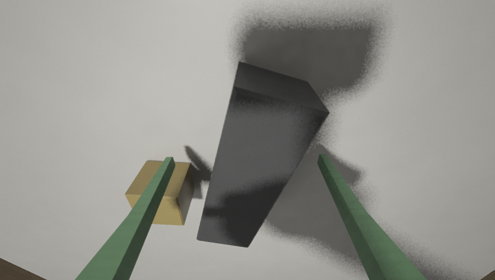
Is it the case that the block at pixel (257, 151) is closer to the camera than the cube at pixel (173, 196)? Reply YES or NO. YES
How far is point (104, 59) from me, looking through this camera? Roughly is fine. 9 cm
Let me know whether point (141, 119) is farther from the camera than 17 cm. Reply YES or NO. NO
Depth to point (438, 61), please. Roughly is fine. 9 cm
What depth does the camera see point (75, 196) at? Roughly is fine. 16 cm
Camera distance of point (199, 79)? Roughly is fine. 10 cm
